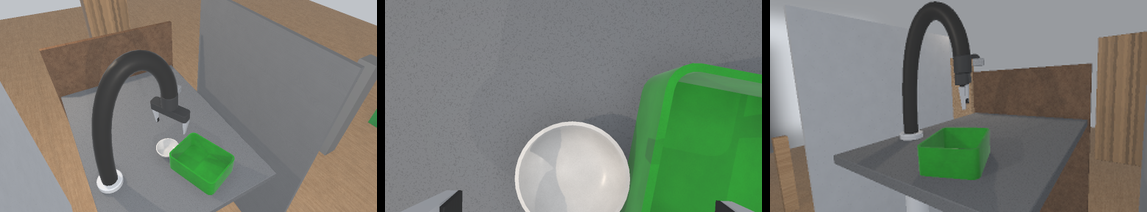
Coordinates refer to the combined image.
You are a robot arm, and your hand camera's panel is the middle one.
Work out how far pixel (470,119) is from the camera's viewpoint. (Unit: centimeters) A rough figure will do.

26 centimeters.

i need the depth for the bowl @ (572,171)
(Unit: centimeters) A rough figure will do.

25 centimeters.

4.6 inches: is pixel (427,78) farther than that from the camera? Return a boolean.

True

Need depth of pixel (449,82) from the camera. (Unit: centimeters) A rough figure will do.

26 centimeters.

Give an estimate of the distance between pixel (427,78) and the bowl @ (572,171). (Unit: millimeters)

153 millimeters.

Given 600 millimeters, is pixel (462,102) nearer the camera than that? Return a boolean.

True

